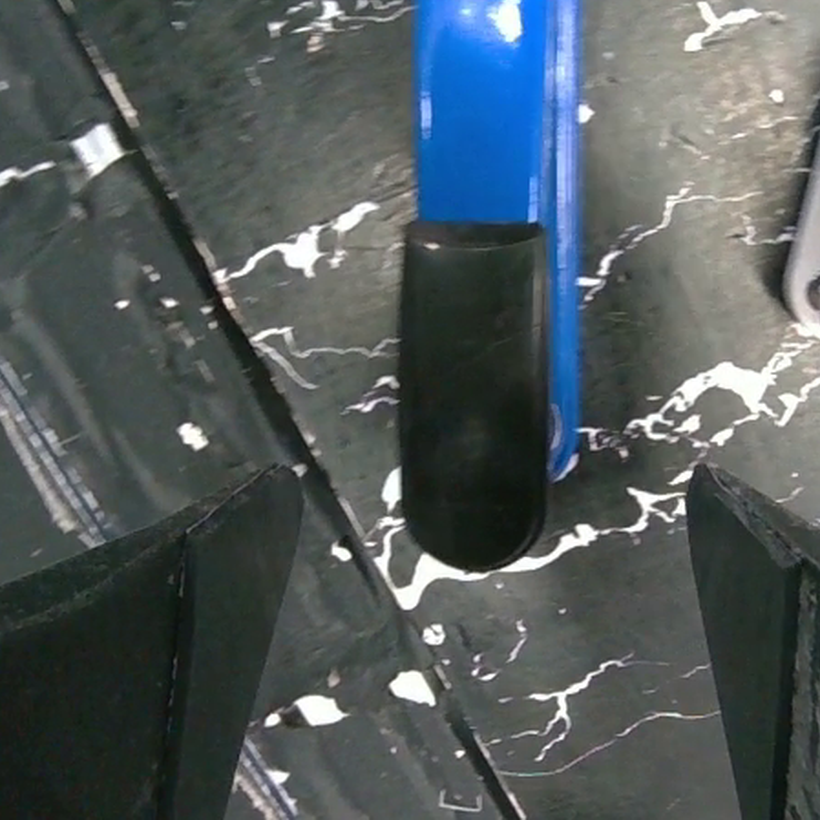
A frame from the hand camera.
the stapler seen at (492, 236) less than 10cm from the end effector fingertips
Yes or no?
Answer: yes
